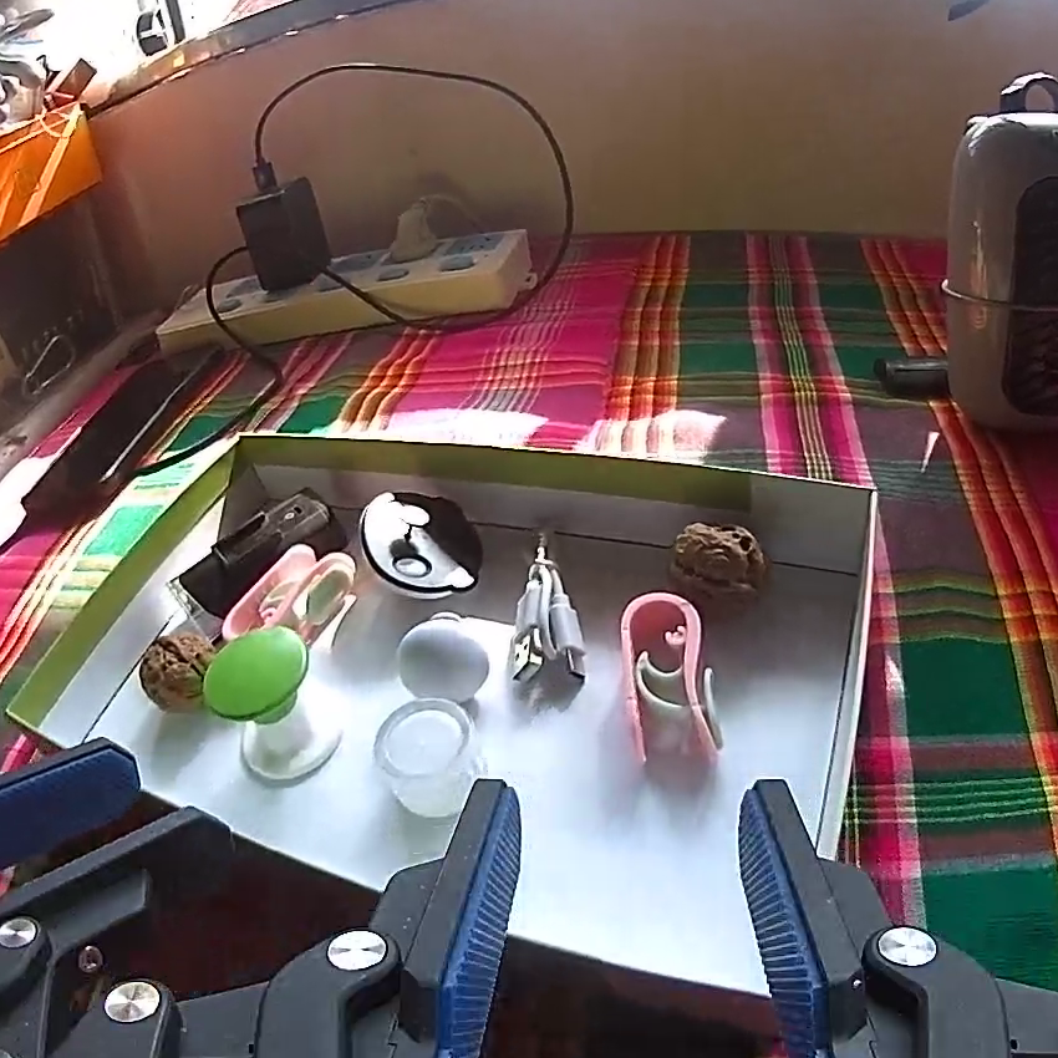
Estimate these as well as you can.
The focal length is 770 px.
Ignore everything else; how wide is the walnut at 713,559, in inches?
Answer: Around 1.1 inches, I'd say.
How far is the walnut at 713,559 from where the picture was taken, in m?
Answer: Close to 0.212 meters.
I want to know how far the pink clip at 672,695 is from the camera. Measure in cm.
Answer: About 20.2 centimeters from the camera.
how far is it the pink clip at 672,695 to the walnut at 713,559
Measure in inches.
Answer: About 1.6 inches.
